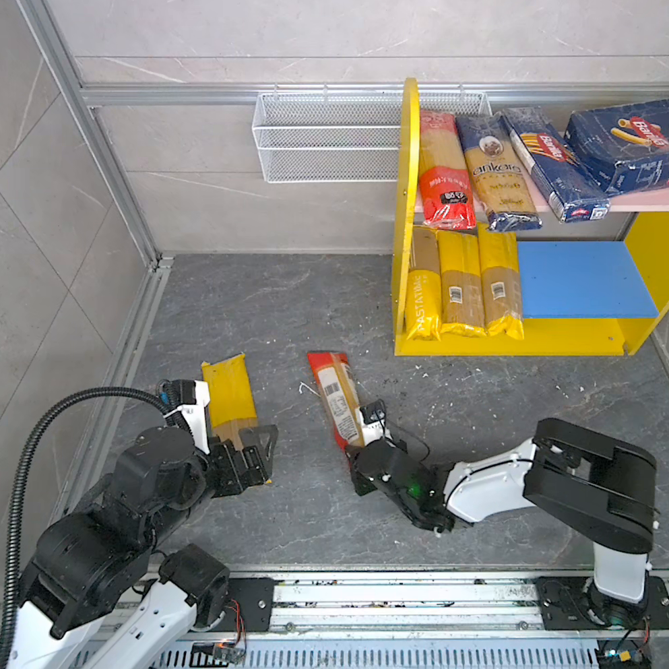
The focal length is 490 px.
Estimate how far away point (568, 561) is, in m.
0.798
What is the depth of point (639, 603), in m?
0.624
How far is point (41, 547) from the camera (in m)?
0.433
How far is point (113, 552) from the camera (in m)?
0.432
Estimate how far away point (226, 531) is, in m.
0.822
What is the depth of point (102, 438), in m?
0.948
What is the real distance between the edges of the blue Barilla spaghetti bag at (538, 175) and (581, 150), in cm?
9.2
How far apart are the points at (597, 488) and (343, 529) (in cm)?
46.6
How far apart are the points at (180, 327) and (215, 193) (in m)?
0.316
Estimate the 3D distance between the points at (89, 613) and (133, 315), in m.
0.849
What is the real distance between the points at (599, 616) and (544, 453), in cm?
37.7
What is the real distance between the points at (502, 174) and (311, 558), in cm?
67.8
